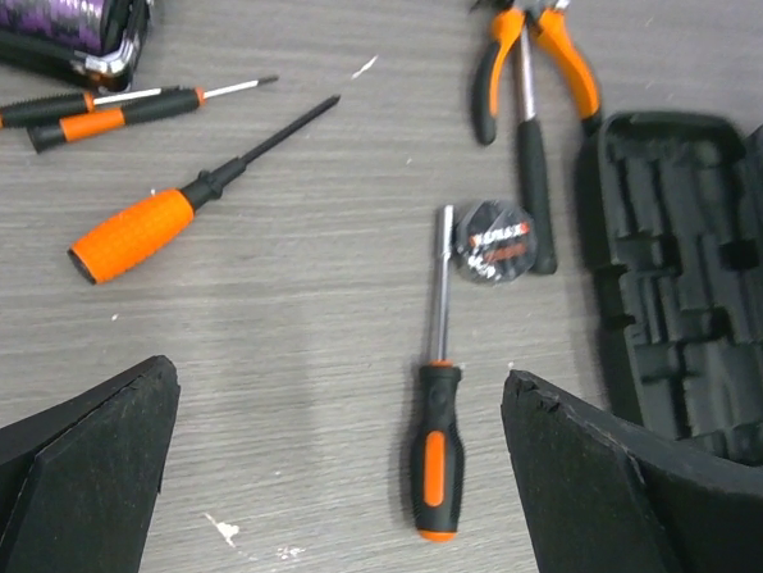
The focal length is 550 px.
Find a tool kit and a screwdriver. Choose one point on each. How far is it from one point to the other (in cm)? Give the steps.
Tool kit: pixel (736, 227), depth ~ 40.8 cm
Screwdriver: pixel (179, 101), depth ~ 31.1 cm
Difference across the image ~ 38.8 cm
Depth difference = 40.8 - 31.1 = 9.7 cm
Distance = sqrt(difference across the image**2 + depth difference**2) = sqrt(38.8**2 + 9.7**2) = 40.0 cm
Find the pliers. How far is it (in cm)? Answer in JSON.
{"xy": [552, 37], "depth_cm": 38.2}
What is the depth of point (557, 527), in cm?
10.8
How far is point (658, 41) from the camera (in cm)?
44.2
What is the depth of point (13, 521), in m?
0.075
